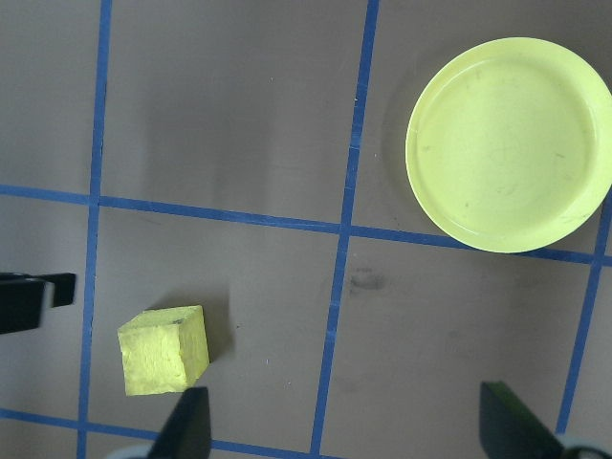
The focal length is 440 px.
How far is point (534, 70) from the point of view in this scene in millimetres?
386

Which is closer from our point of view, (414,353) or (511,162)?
(511,162)

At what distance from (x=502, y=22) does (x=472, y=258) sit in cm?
21.2

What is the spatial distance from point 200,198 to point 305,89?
14.2 centimetres

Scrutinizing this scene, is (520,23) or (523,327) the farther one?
(523,327)

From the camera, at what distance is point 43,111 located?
1.374 ft

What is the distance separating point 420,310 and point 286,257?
0.456 ft

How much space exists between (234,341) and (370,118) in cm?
25.3

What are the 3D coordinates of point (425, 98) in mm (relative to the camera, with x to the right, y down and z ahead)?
(101, -115, 390)

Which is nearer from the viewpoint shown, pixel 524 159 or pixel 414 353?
pixel 524 159

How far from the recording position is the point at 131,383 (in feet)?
1.276

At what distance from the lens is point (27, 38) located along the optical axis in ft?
1.346

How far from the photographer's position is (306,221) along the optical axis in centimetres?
42.1

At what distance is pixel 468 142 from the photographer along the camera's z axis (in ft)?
1.311

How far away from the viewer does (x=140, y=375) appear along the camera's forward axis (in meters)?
0.387

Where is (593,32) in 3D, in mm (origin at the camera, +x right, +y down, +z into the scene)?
(248, -172, 385)

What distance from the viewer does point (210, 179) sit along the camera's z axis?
16.52 inches

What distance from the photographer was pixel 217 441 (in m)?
0.457

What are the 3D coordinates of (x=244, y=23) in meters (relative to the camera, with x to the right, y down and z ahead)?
(-0.059, -0.185, 0.399)

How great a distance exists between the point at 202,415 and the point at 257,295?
29.8 cm

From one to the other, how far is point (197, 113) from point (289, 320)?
21.7 cm
